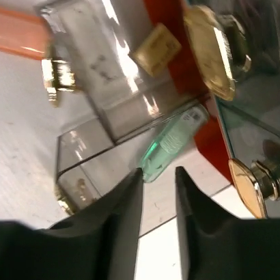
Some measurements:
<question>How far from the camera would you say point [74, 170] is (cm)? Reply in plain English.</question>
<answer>Seen from the camera, point [74, 170] lies at a depth of 23.7 centimeters.</answer>
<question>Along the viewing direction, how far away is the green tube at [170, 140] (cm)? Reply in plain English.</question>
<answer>From the lens, the green tube at [170, 140] is about 24.3 centimeters away.</answer>
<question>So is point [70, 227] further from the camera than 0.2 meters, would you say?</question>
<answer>No</answer>
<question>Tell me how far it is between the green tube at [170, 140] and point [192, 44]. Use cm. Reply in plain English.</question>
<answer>distance from the green tube at [170, 140] to point [192, 44] is roughly 13.5 centimeters</answer>
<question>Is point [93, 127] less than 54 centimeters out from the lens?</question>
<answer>Yes</answer>
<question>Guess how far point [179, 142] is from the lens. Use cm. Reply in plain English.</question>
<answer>Point [179, 142] is at a depth of 24.4 centimeters.</answer>
